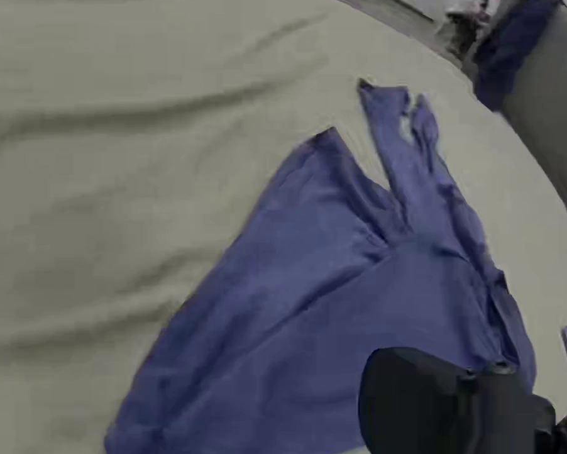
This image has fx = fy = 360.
Q: At what distance from the camera does point (231, 232) appear?
1) 0.633 meters
2) 0.305 meters
3) 1.317 meters
A: 2) 0.305 meters
Q: Please tell me the depth of point (28, 258) as seen from the camera.
1) 0.202 meters
2) 0.044 meters
3) 0.436 meters
4) 0.094 meters
A: 1) 0.202 meters
Q: Is point (255, 453) in front of point (176, 183), as seen from the camera?
1) No
2) Yes
A: 2) Yes
Q: camera to point (22, 282) distance pls
1) 0.857 meters
2) 0.316 meters
3) 0.192 meters
4) 0.520 meters
A: 3) 0.192 meters
Q: What's the 3D distance point (28, 258) to point (143, 297)?
1) 0.086 meters
2) 0.126 meters
A: 1) 0.086 meters
